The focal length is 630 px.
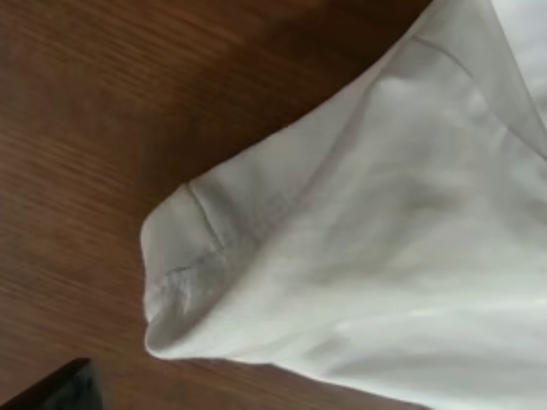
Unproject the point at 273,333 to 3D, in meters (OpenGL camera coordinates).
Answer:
(0.001, -0.035, -0.173)

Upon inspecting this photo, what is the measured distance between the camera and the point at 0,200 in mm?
173

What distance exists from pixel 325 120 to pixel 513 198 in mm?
54

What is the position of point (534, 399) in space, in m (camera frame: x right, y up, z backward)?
(0.078, -0.058, -0.183)

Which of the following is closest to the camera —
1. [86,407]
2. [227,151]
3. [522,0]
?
[86,407]

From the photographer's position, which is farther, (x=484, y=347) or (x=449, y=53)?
(x=484, y=347)

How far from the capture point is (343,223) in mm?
163

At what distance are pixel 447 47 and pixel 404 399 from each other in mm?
102

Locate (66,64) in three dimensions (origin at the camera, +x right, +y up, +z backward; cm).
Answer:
(-5.1, 3.5, -16.1)

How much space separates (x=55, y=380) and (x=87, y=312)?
95 mm

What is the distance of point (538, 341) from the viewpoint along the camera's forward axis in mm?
176

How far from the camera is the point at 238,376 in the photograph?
7.41 inches

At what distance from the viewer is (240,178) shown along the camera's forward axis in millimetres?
167

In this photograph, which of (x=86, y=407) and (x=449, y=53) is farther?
(x=449, y=53)

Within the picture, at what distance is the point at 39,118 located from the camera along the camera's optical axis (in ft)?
0.54

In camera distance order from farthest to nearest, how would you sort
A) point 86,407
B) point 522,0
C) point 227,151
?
point 227,151
point 522,0
point 86,407

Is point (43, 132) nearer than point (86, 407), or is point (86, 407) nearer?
point (86, 407)

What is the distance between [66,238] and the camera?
0.577 ft

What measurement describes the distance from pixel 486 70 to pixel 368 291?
2.56 inches

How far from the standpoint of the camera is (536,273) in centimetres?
16.4

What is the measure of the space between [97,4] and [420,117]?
0.08 m

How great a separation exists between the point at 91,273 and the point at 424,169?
94 mm

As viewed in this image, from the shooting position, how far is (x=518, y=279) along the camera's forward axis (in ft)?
0.54
